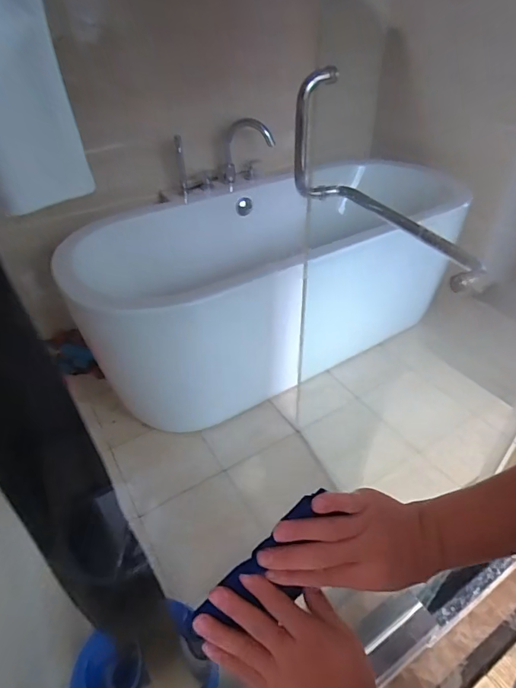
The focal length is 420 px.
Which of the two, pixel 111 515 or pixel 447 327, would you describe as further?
pixel 447 327

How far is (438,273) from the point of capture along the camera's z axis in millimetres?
1658

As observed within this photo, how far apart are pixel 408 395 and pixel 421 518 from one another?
1.303m

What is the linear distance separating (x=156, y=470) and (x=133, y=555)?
0.899 feet

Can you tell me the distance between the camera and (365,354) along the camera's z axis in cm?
170.2

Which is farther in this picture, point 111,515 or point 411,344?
point 411,344

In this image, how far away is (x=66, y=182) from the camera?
0.594m

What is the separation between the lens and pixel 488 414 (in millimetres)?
1532

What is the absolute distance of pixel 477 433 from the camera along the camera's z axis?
148.9 cm

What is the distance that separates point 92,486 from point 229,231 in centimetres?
112.7

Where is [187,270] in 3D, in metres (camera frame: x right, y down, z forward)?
(-0.318, -0.328, 1.883)

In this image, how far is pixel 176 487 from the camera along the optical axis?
4.306 ft

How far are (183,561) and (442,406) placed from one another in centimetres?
104.5

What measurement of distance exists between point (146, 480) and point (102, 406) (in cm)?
34.8

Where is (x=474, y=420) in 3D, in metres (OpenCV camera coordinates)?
(0.782, 0.278, 1.520)

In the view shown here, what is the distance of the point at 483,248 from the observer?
1857 mm

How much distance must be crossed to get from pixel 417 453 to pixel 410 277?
664 mm

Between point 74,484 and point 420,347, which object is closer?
point 74,484

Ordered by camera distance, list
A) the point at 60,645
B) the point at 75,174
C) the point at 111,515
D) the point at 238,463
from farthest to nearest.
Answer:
the point at 238,463, the point at 111,515, the point at 60,645, the point at 75,174

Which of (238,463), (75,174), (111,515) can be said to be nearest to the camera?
(75,174)

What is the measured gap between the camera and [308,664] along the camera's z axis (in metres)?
0.316

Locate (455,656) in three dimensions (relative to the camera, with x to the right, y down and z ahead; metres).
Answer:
(0.460, 0.727, 0.977)

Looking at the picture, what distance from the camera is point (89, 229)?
155.5 centimetres
